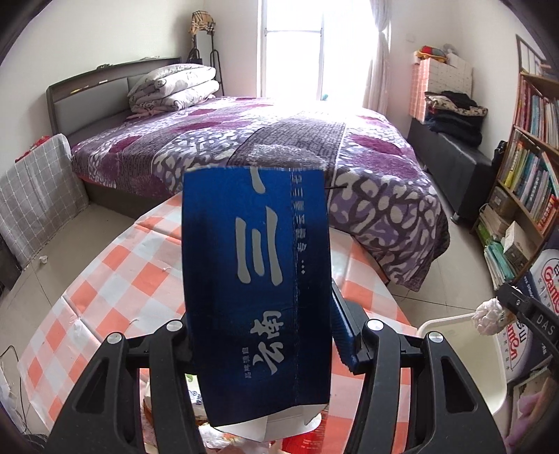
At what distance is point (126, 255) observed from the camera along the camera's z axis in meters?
0.355

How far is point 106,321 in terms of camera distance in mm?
248

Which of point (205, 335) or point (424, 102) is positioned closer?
point (205, 335)

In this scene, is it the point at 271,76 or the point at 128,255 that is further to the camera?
the point at 271,76

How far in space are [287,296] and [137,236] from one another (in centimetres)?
43.6

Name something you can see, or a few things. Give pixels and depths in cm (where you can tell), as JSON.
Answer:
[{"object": "blue carton", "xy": [257, 296], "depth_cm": 7.2}, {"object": "window", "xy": [293, 45]}, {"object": "purple bed", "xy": [245, 139], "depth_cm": 57.2}, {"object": "orange-checked tablecloth", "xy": [115, 279], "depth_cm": 31.0}]

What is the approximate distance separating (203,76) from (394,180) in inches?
70.45

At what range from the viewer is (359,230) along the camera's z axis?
445 millimetres

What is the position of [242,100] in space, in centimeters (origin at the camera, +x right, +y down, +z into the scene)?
(-26.5, -104.8, 148.8)

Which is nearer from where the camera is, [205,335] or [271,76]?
[205,335]

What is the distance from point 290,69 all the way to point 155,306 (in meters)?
2.624

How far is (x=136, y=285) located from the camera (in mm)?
308

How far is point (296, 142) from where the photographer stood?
0.561 m

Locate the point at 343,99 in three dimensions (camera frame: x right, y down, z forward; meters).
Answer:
(0.777, -1.499, 2.019)

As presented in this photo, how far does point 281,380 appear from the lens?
0.068 m

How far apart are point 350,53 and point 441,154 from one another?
60.45 inches

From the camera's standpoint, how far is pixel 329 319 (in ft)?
0.253

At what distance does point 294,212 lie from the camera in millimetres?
77
